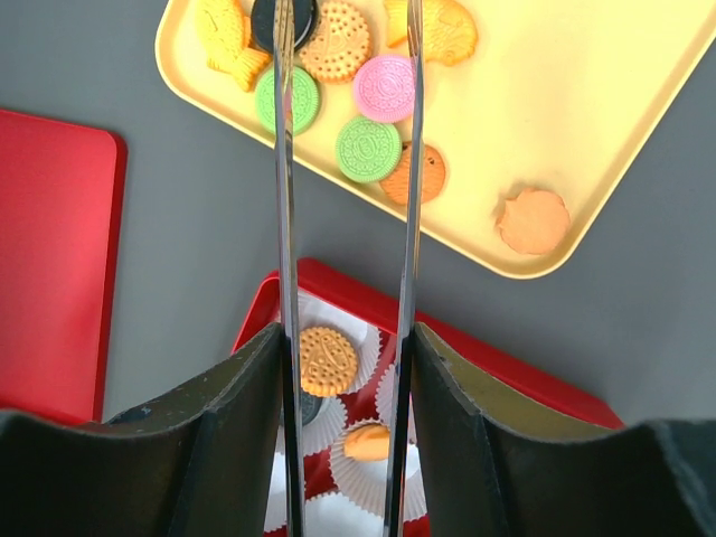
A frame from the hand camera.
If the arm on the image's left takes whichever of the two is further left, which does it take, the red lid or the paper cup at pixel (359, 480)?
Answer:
The red lid
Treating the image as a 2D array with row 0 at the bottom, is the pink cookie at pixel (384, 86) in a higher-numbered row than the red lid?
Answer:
Yes
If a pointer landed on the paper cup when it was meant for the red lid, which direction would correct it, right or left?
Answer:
Left
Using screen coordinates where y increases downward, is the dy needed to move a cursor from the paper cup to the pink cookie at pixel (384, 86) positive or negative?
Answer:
Negative
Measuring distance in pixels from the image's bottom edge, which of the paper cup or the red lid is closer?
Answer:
The paper cup
